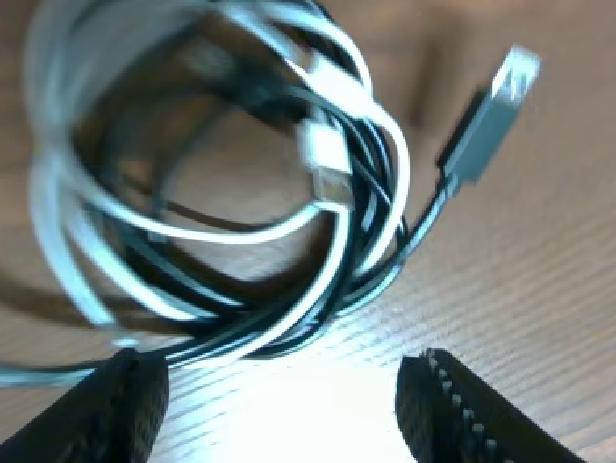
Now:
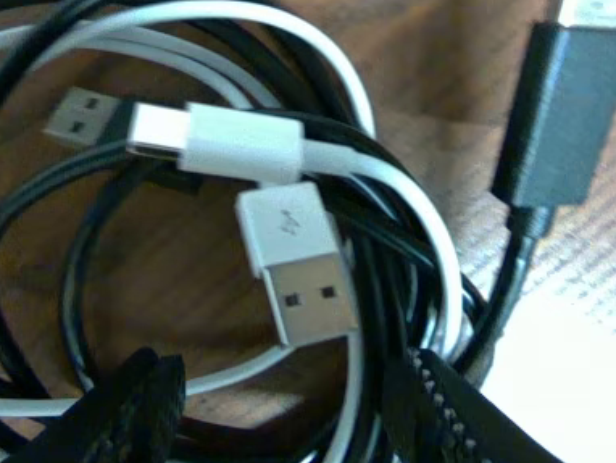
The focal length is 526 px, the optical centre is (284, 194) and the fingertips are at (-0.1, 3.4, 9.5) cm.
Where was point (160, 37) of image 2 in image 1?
[273, 29]
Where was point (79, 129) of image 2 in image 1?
[215, 66]
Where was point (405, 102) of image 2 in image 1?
[391, 109]
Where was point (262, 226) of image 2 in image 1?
[315, 141]
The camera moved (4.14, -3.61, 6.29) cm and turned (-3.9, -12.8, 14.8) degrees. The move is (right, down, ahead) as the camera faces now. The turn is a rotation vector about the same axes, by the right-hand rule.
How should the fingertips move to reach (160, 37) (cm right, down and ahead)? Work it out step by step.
Match in image 1: (273, 29)
Lens distortion: small
Without the rotation = (273, 29) rotated by (3.9, 12.8, -14.8) degrees = (343, -20)
Parallax in x = 343 - 160 = 183 px
Pixels from centre = 343 - 284 = 59 px
Depth = (focal length × move right - pixels from centre × move ahead) / parallax = (526 × 4.14 - 59 × 6.29) / 183 = (2177.64 - 371.11) / 183 = 1806.53 / 183 = 9.9 cm
Right of the camera = (x - centre x) × depth / focal length = (160 - 284) × 9.9 / 526 = -2.3 cm
Down from the camera = (y - centre y) × depth / focal length = (37 - 194) × 9.9 / 526 = -3.0 cm
Offset = (right, down, depth) - fingertips = (-2.3, -3.0, 9.9) - (-0.1, 3.4, 9.5) = (-2.2, -6.4, 0.4) cm
Between the fingers? no
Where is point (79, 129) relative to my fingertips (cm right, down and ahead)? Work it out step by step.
Match in image 1: (215, 66)
Lens distortion: small
Without the rotation = (215, 66) rotated by (3.9, 12.8, -14.8) degrees = (296, 36)
Parallax in x = 296 - 79 = 217 px
Pixels from centre = 296 - 284 = 12 px
Depth = (focal length × move right - pixels from centre × move ahead) / parallax = (526 × 4.14 - 12 × 6.29) / 217 = (2177.64 - 75.48) / 217 = 2102.16 / 217 = 9.7 cm
Right of the camera = (x - centre x) × depth / focal length = (79 - 284) × 9.7 / 526 = -3.8 cm
Down from the camera = (y - centre y) × depth / focal length = (129 - 194) × 9.7 / 526 = -1.2 cm
Offset = (right, down, depth) - fingertips = (-3.8, -1.2, 9.7) - (-0.1, 3.4, 9.5) = (-3.7, -4.6, 0.2) cm
Between the fingers? no
